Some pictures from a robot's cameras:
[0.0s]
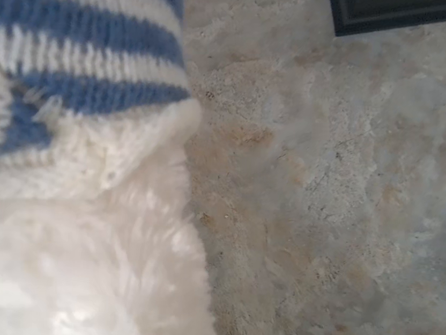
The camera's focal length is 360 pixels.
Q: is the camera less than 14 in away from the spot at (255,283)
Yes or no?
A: Yes
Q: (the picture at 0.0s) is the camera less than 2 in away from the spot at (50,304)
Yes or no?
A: No
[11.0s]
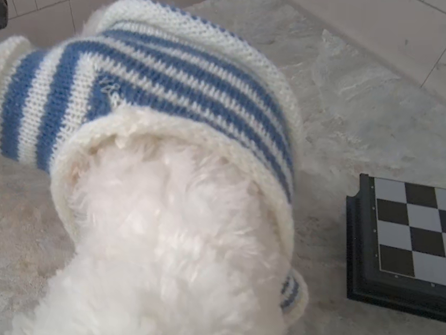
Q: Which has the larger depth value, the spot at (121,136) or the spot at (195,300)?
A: spot at (121,136)
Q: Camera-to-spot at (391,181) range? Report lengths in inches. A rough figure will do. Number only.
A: 18
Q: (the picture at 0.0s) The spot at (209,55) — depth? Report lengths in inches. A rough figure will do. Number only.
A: 11
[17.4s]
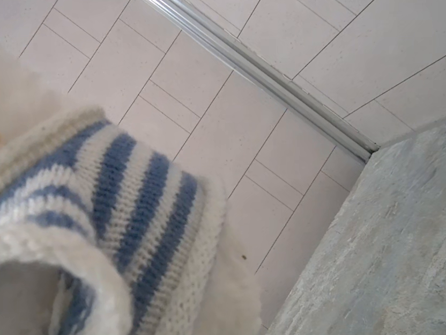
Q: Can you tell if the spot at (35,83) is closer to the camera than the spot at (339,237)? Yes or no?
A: Yes
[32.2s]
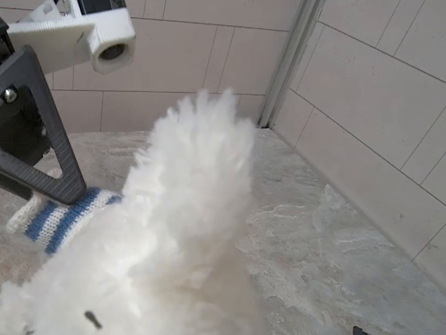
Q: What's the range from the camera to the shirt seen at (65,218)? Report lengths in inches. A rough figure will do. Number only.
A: 8
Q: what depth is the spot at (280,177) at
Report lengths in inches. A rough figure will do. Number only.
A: 28
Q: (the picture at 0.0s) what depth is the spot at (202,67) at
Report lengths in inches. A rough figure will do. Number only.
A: 11
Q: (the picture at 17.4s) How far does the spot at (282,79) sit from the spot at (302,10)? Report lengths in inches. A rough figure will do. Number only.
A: 6
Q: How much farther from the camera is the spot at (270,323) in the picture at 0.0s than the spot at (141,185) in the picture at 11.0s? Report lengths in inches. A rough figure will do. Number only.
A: 4
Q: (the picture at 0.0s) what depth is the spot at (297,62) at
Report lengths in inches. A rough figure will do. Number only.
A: 11
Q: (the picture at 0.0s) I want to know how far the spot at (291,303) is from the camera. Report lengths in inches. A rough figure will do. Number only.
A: 9
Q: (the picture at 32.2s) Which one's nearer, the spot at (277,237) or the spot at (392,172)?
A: spot at (277,237)
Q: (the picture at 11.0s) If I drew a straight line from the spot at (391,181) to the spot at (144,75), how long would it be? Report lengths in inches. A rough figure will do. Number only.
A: 15
